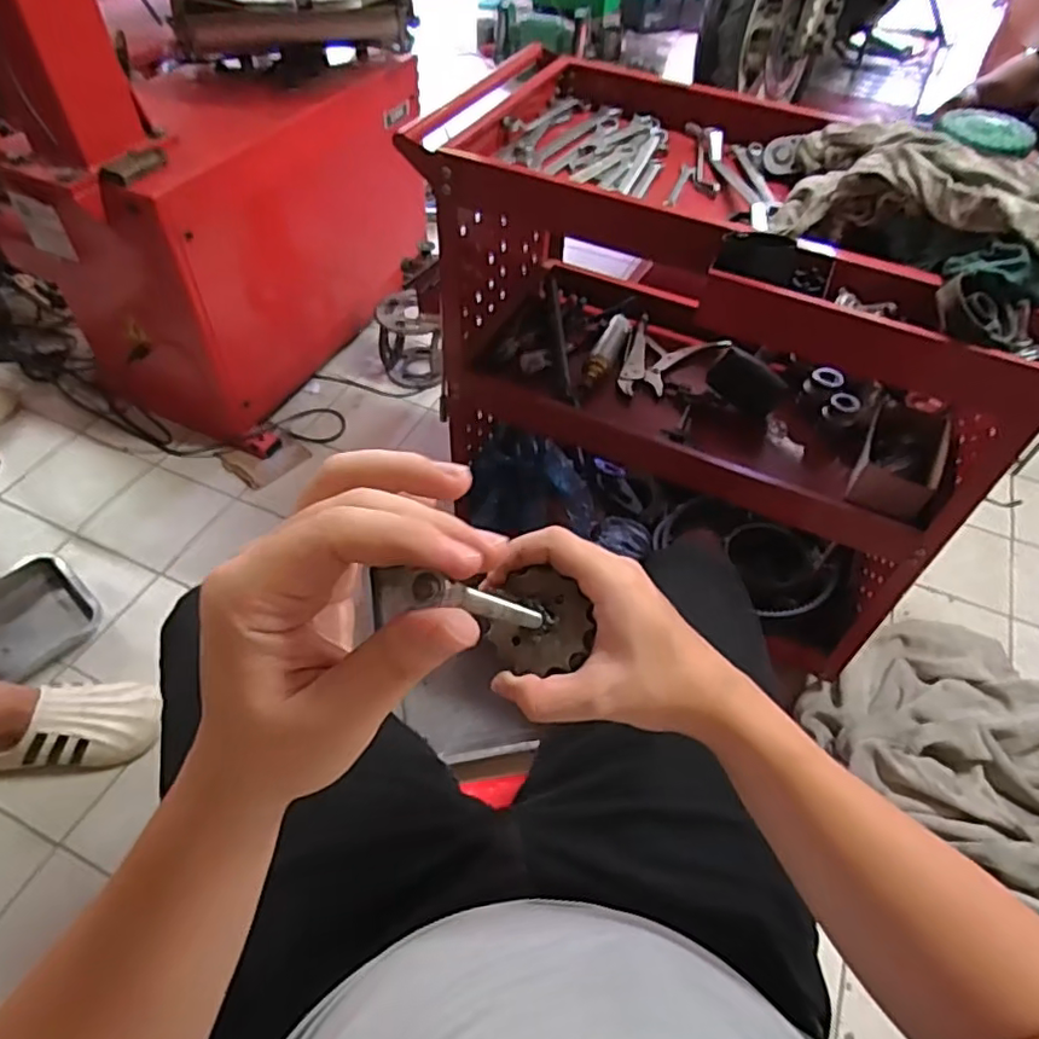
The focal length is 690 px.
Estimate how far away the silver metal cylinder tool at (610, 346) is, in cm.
105.0
